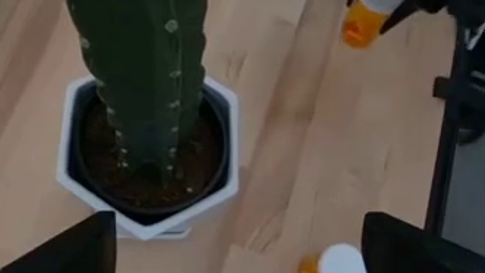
What's the forward offset of the round white cap at 342,272 from the fingertips along the tool axis? ~26.1 centimetres
As viewed from the wrist camera, by how much is the round white cap at 342,272 above or below the gripper's line? down: 18.5 centimetres
Identify whether the round white cap at 342,272 is left or right of the gripper in the image. right
